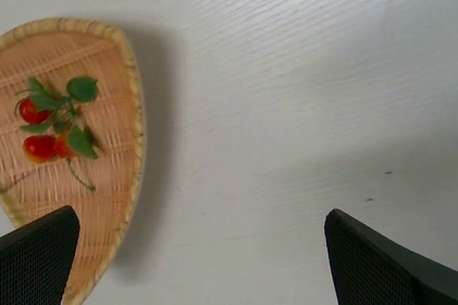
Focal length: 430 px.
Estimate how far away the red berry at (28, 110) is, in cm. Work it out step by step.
Physical size ≈ 2.3 cm
Edges: (19, 105), (44, 120)
Size in the image = √((44 - 19)² + (120 - 105)²) = 29 px
Distance = focal length × physical size / size in the image = 430 × 2.3 / 29 = 34.1 cm
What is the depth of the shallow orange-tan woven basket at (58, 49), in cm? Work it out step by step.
Physical size ≈ 18.1 cm
Edges: (2, 35), (128, 223)
Size in the image = √((128 - 2)² + (223 - 35)²) = 226 px
Distance = focal length × physical size / size in the image = 430 × 18.1 / 226 = 34.4 cm
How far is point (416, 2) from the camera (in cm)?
23.1
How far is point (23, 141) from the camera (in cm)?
38.3
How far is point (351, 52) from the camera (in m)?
0.253
